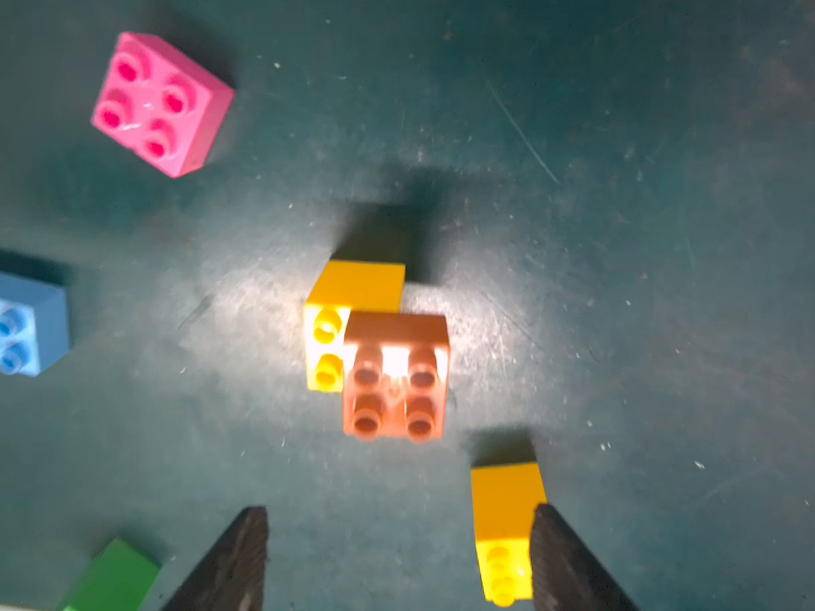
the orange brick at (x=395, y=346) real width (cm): 3
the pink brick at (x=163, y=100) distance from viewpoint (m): 0.15
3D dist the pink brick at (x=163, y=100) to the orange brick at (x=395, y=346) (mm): 106
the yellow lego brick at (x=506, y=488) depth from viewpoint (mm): 205
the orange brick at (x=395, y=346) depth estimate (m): 0.13
